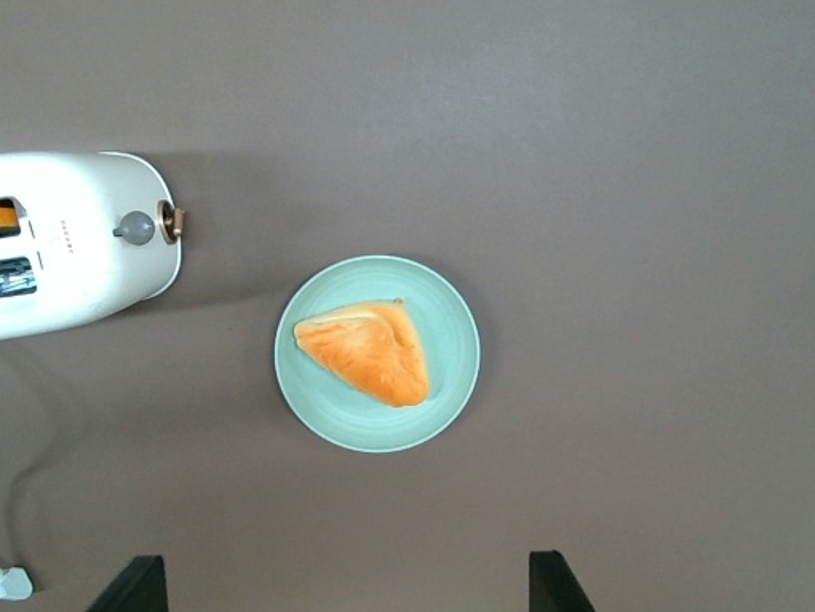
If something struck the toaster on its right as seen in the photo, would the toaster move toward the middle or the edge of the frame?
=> The edge.
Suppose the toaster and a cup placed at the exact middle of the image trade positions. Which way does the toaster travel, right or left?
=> Right.
